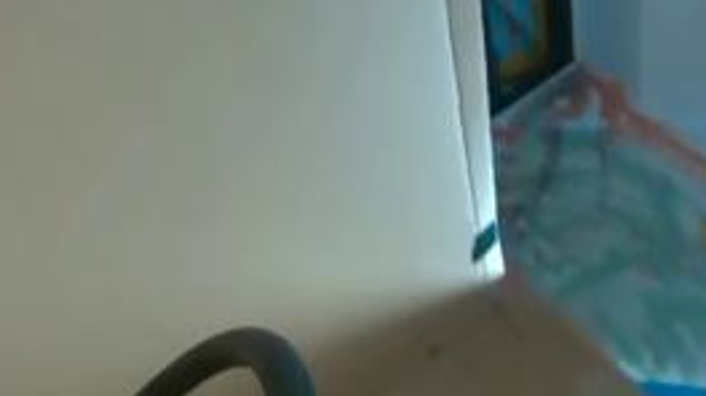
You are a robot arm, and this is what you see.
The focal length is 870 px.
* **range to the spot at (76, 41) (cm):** 52.8
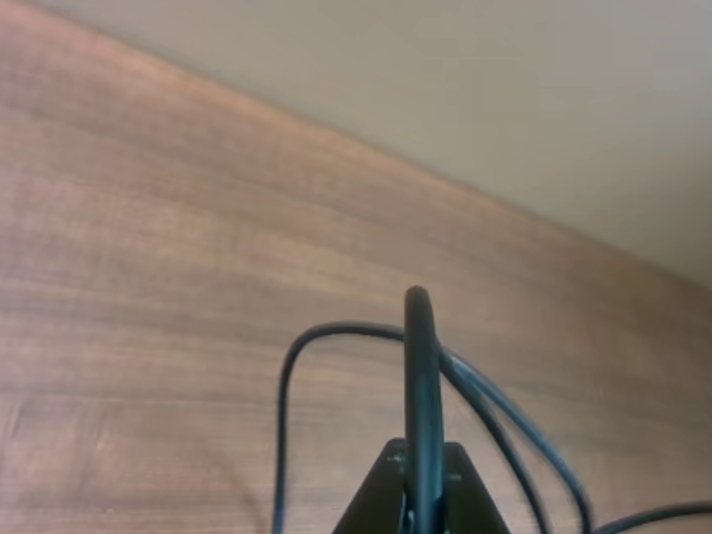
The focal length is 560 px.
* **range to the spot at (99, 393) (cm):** 31.8
